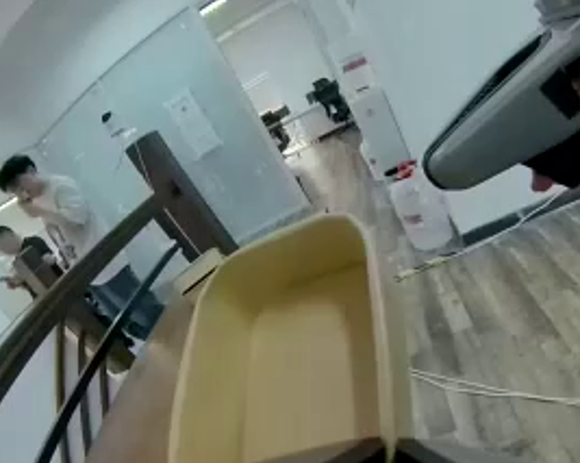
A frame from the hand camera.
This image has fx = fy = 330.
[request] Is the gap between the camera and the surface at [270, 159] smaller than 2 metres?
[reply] no
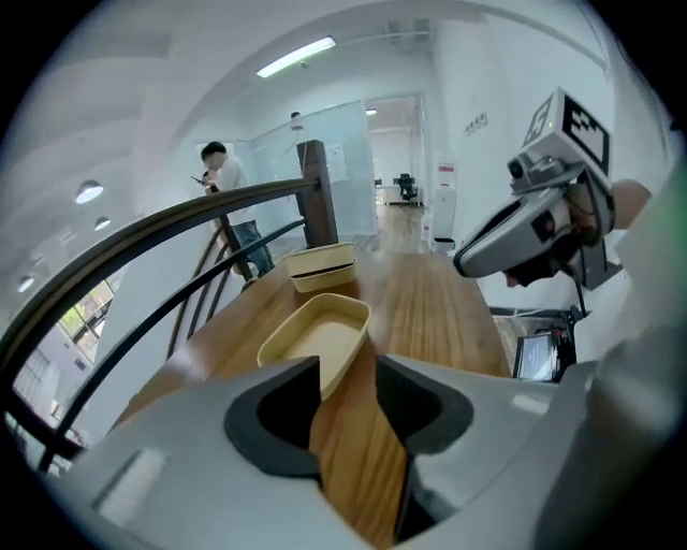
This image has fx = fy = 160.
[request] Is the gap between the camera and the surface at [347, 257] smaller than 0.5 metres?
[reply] yes
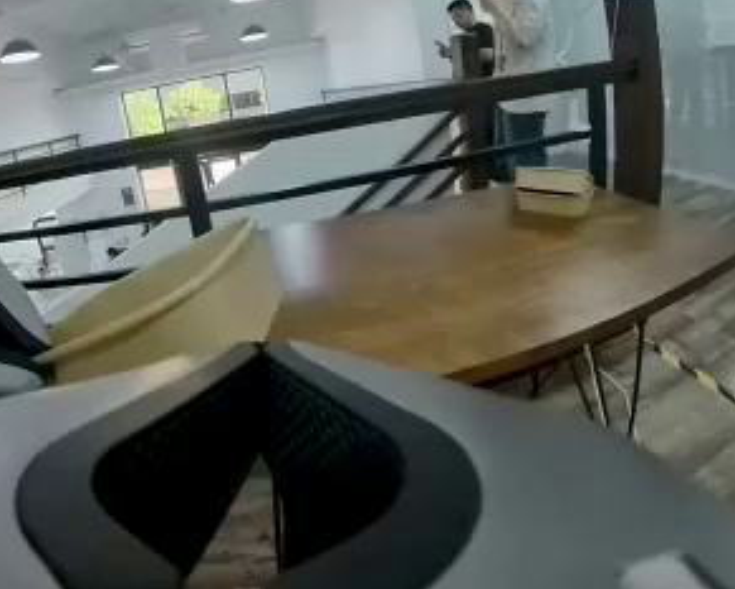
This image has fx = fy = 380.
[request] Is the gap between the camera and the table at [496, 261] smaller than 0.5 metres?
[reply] no
